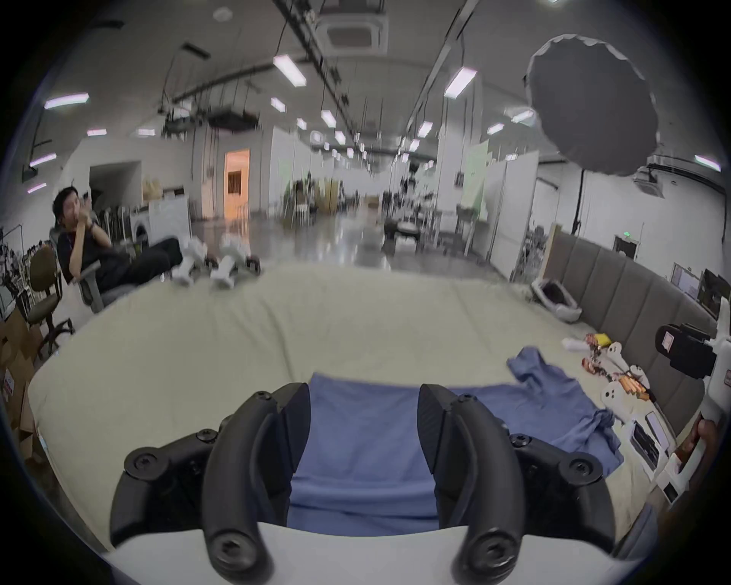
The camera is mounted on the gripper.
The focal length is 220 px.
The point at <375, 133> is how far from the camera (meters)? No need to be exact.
The distance between the lens and the point at <375, 133> is 5.99 meters.
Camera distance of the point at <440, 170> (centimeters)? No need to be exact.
The distance from the camera to the point at <440, 170> is 502 centimeters.
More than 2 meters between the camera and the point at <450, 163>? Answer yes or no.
yes
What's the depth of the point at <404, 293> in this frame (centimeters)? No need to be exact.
The point at <404, 293> appears at a camera distance of 77 centimeters.
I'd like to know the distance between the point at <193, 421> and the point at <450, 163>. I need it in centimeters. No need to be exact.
Going straight from the point at <193, 421> to the point at <450, 163> covers 647 centimeters.
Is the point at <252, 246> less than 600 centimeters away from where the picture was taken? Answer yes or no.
yes
